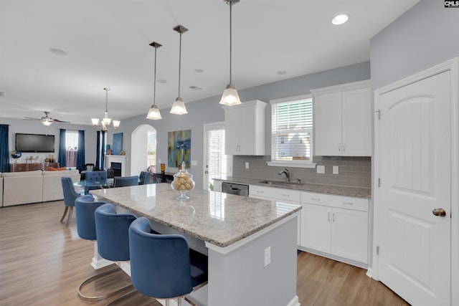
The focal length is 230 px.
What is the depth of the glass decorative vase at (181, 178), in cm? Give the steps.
Edges: (183, 161), (183, 199)
Real size ~ 37.8 cm
Apparent size = 199 - 161 = 38 px
Depth = focal length * real size / apparent size = 230 * 37.8 / 38 = 228.8 cm
